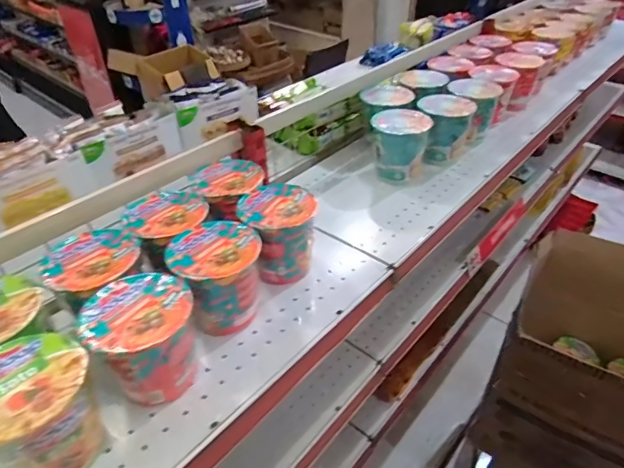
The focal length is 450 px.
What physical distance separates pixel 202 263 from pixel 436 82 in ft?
2.248

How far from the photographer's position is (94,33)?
2467mm

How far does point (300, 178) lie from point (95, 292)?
1.564 ft

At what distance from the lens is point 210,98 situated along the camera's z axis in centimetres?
84.6

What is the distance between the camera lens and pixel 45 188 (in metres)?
0.685

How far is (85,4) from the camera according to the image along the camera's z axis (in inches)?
93.09

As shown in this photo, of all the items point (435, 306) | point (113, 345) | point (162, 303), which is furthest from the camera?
point (435, 306)

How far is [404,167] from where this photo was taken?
2.668 feet

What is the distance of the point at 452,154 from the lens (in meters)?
0.868

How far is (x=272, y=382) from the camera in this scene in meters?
0.520

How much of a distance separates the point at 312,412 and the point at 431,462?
2.348 ft

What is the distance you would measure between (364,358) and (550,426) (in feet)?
1.338

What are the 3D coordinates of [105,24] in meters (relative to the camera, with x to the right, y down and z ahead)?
(-1.089, -1.105, 2.390)

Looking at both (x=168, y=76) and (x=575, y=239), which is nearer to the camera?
(x=575, y=239)

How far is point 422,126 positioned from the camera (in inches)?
30.89

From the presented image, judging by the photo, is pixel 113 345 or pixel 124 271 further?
pixel 124 271

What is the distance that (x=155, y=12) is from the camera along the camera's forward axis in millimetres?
2301

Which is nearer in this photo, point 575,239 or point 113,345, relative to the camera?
point 113,345

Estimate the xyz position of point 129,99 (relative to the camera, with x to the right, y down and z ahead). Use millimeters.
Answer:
(-1038, -765, 2572)

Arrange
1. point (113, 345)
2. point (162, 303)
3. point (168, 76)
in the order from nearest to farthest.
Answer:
1. point (113, 345)
2. point (162, 303)
3. point (168, 76)

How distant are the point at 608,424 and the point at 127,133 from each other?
3.223 feet

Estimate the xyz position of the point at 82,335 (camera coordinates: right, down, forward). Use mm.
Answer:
(-218, 97, 433)
